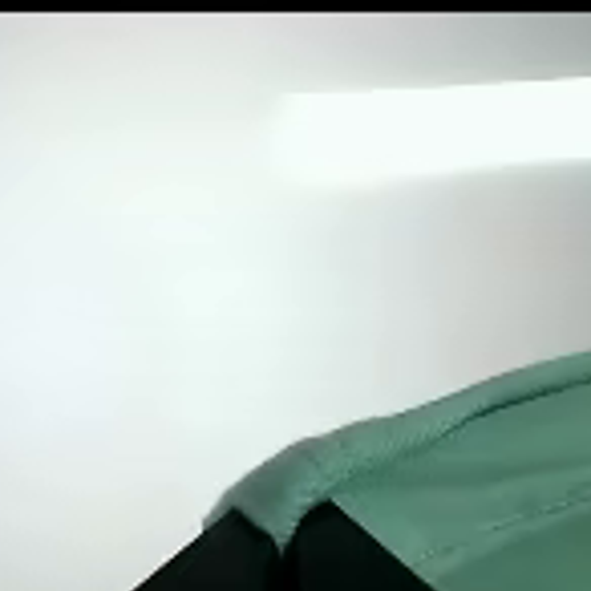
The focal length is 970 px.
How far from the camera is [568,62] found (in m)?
0.46

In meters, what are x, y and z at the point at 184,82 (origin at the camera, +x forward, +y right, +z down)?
(0.428, -0.048, -0.092)

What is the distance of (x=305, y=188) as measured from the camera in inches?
17.17

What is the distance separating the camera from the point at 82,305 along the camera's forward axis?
41.8 centimetres

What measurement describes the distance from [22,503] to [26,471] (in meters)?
0.01

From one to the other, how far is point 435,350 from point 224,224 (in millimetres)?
109

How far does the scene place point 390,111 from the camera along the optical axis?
444 millimetres

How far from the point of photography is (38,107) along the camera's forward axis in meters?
0.42

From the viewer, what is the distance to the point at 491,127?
0.45 metres

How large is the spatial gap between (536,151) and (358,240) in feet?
0.31

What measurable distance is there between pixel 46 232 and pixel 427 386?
179mm

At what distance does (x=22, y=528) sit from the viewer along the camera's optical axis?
1.345 feet

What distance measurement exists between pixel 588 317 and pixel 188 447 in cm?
19.1

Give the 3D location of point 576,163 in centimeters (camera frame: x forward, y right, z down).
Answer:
(45.6, 12.9, -6.0)

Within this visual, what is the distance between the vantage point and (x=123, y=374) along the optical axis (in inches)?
16.49

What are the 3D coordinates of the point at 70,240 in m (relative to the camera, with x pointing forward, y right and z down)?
(0.419, -0.096, -0.023)

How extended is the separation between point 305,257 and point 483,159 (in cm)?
9.4

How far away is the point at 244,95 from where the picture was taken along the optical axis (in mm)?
433
